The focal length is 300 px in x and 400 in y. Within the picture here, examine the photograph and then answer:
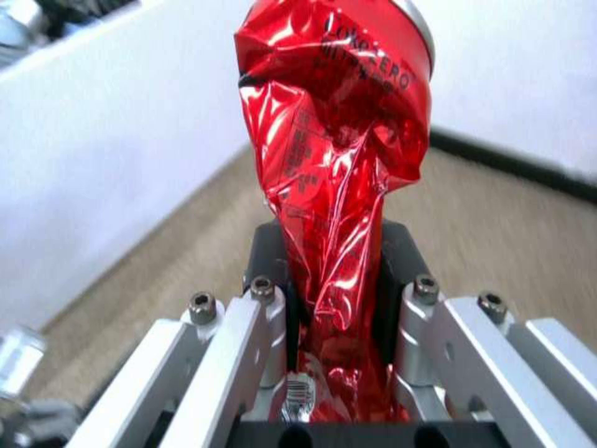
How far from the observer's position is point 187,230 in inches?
35.56

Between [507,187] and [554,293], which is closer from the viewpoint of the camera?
[554,293]

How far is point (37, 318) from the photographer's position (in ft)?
2.369

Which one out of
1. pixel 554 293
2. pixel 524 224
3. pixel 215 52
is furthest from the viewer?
pixel 215 52

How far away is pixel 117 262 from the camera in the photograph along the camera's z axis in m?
0.818

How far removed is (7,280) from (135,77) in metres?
0.442

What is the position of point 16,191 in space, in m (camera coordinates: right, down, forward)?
(-0.596, -0.054, 0.629)

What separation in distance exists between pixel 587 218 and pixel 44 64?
3.924 ft

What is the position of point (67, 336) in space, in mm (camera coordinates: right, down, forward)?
(-582, 208, 748)

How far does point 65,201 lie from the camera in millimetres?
694

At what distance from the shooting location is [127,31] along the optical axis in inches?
27.04

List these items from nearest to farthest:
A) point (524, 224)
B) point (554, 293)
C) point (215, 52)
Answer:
point (554, 293) → point (524, 224) → point (215, 52)

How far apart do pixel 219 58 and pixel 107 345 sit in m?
0.634

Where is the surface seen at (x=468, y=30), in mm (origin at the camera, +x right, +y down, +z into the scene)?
(377, -327, 669)

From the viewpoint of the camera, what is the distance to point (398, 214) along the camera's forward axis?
2.599 feet

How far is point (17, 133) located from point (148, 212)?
0.299 metres

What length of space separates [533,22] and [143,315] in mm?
980

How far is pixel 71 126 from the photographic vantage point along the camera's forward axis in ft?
2.169

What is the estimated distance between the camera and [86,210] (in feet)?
2.393

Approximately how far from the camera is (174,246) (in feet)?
2.868

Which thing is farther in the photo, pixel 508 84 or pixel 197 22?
pixel 197 22

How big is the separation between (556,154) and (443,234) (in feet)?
0.872

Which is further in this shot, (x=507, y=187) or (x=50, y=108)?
(x=507, y=187)
